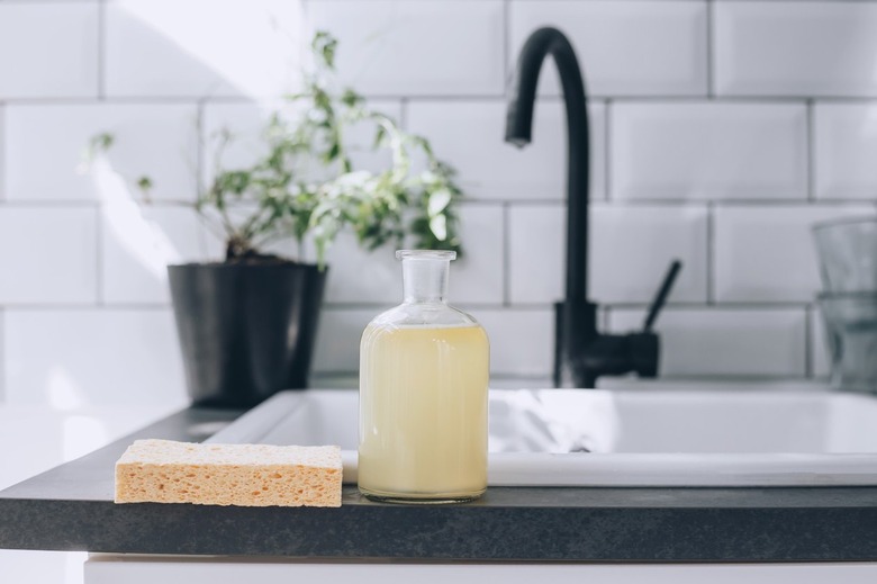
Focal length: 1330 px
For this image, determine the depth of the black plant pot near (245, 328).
117.4 cm.
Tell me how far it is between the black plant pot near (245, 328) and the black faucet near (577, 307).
29.7 cm.
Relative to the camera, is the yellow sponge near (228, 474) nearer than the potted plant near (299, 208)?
Yep.
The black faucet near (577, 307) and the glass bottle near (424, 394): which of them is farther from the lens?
The black faucet.
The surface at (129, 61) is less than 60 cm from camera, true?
Nope.
